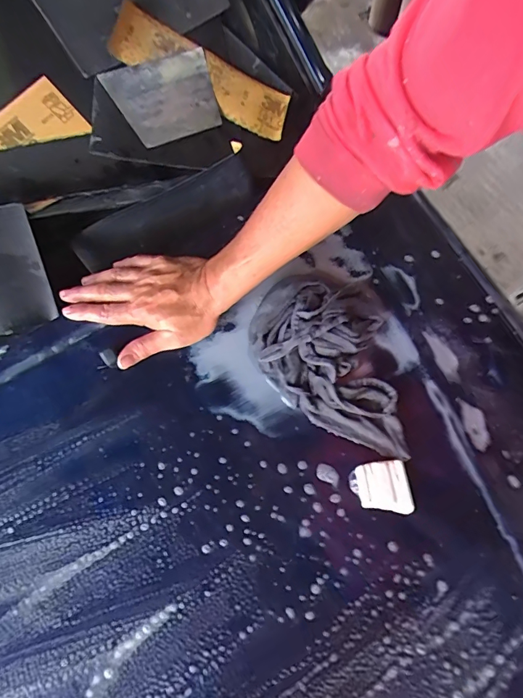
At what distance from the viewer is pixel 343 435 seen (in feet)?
1.568

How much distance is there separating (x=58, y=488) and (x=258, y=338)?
250 millimetres

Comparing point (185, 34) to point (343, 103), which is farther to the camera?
point (185, 34)

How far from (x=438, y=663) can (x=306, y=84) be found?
759 millimetres

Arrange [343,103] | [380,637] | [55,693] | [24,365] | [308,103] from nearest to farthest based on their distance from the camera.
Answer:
1. [343,103]
2. [55,693]
3. [380,637]
4. [24,365]
5. [308,103]

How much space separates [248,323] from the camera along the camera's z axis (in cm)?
50.7

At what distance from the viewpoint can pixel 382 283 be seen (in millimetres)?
555

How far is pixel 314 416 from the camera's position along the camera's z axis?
1.575 ft

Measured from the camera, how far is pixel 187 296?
474 millimetres

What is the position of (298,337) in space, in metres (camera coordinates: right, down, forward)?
(0.039, -0.012, 0.468)

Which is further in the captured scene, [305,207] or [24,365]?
[24,365]

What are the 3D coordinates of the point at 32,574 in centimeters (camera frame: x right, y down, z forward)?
(-21.4, 21.0, 40.8)

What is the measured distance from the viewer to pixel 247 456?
45.9cm

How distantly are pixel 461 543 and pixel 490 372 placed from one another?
0.698 ft

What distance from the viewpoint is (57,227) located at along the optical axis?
52.6cm

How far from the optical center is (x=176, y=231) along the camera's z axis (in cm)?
58.1

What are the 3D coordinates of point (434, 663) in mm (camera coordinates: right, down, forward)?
(167, 303, 420)

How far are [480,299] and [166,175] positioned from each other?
17.73 inches

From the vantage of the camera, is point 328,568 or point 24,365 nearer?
point 328,568

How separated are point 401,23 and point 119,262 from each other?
0.368 meters

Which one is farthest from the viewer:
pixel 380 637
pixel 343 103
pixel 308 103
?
pixel 308 103

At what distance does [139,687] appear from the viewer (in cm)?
38.4

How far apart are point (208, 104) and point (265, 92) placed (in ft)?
0.293
